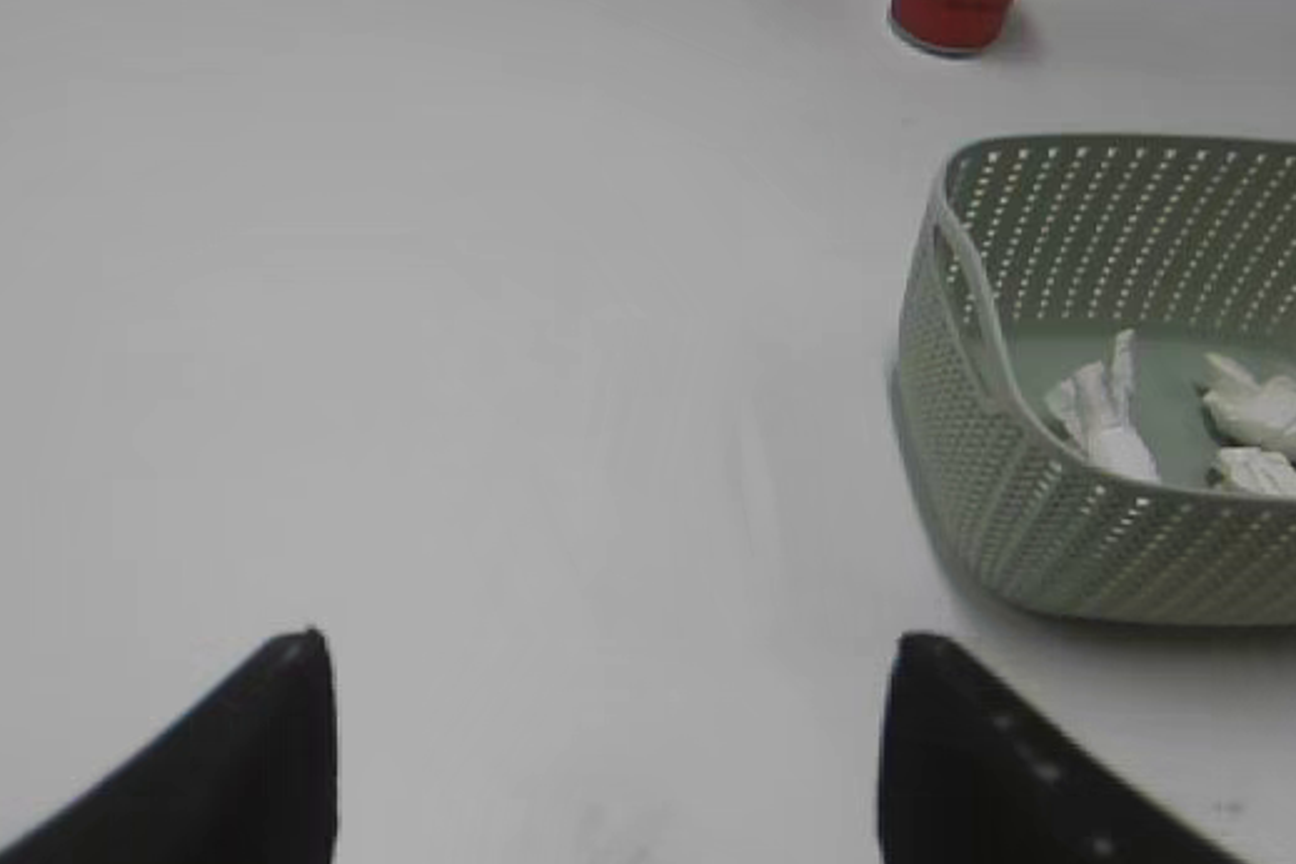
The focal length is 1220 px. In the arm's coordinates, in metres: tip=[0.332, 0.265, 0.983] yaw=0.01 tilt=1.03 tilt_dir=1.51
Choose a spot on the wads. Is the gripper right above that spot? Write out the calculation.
Wads: at (1274, 420)
Spot straight below the gripper: below the image
Offset right in the image ≈ 0.258 m
Offset up in the image ≈ 0.215 m
Image right, in the arm's axes = (cos(yaw), sin(yaw)) = (cos(0.01), sin(0.01)) = (1.000, 0.010)
Image up, in the arm's axes = (-sin(yaw), cos(yaw)) = (-0.010, 1.000)
Move = offset right * image right + offset up * image up = 0.258 * (1.000, 0.010) + 0.215 * (-0.010, 1.000) = (0.256, 0.218) m
Target = tip + move = (0.332, 0.265) + (0.256, 0.218) = (0.588, 0.483) m
Distance to move = sqrt(0.256^2 + 0.218^2) = 0.336 m
Lined up (within 0.02 m)? 0.336 >= 0.02, so no
